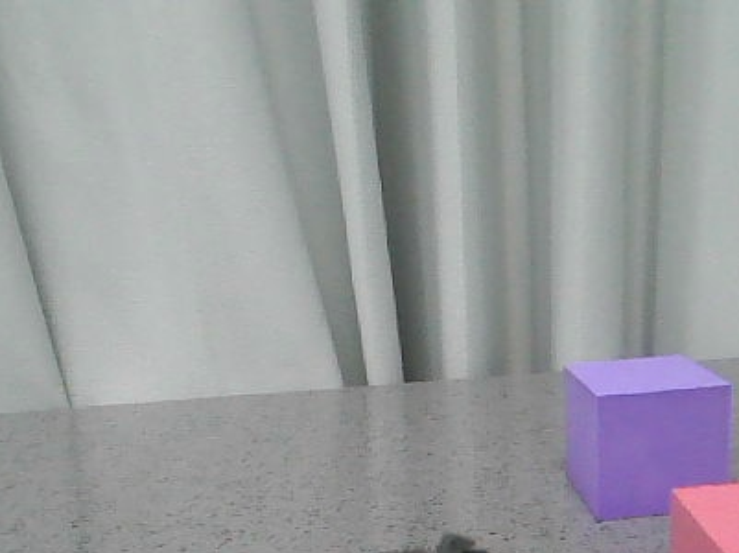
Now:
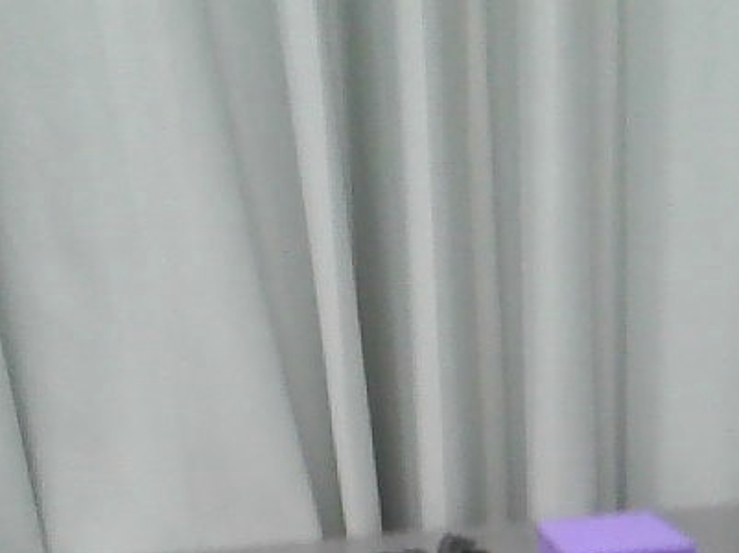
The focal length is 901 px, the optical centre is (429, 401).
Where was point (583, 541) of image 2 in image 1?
[613, 379]
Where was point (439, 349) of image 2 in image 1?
[465, 189]
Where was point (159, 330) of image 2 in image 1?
[172, 166]
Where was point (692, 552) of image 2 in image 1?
[726, 388]
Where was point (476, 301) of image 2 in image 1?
[504, 139]
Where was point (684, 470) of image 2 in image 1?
[715, 320]
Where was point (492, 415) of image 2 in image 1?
[519, 262]
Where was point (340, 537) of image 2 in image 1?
[360, 384]
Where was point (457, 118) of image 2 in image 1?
out of view
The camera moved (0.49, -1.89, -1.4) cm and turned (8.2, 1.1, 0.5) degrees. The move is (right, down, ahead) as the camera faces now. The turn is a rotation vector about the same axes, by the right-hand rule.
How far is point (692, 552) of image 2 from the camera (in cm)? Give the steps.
Same point in image 1: (726, 388)
Lens distortion: small
With the camera's turn undone = (726, 388) rotated by (-8.2, -1.1, -0.5) degrees = (710, 515)
Disparity in y = 515 − 552 = -37 px
Pixels from centre = 515 − 401 = 114 px
Depth = (focal length × move down − pixels from centre × move ahead) ÷ disparity = (901 × (-1.89) − 114 × (-1.4)) ÷ (-37) = (-1702.89 − (-159.6)) ÷ (-37) = -1543.29 ÷ (-37) = 41.7 cm
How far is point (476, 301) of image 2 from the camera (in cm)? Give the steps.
Same point in image 1: (504, 139)
Lens distortion: small
With the camera's turn undone = (504, 139) rotated by (-8.2, -1.1, -0.5) degrees = (483, 274)
Disparity in y = 274 − 301 = -27 px
Pixels from centre = 274 − 401 = -127 px
Depth = (focal length × move down − pixels from centre × move ahead) ÷ disparity = (901 × (-1.89) − (-127) × (-1.4)) ÷ (-27) = (-1702.89 − 177.8) ÷ (-27) = -1880.69 ÷ (-27) = 69.7 cm
